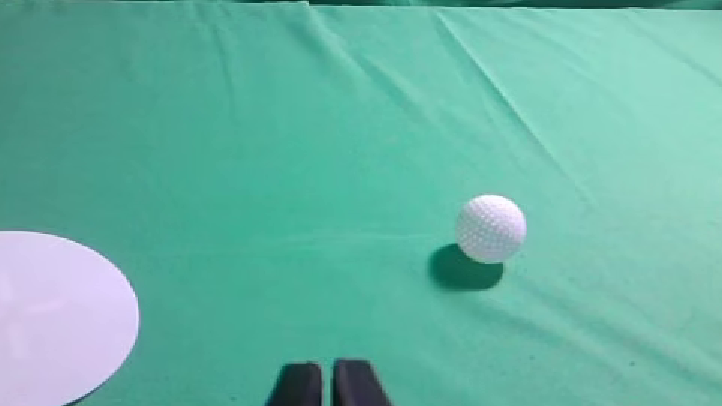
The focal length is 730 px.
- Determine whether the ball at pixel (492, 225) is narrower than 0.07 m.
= yes
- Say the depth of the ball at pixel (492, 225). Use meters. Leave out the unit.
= 0.412
